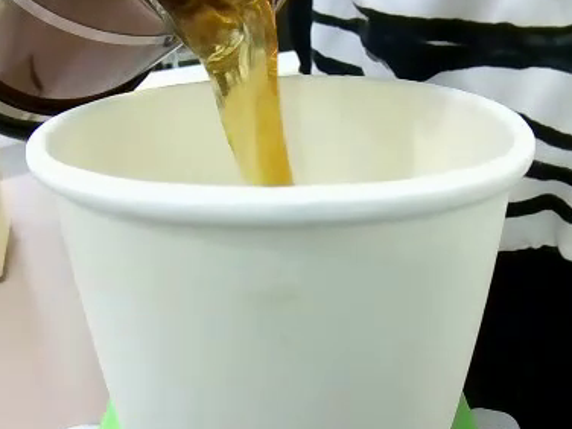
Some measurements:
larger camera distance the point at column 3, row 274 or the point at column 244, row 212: the point at column 3, row 274
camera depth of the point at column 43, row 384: 305 mm
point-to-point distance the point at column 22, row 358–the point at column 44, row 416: 72 mm
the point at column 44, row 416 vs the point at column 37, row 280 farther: the point at column 37, row 280
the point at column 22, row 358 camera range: 333 mm
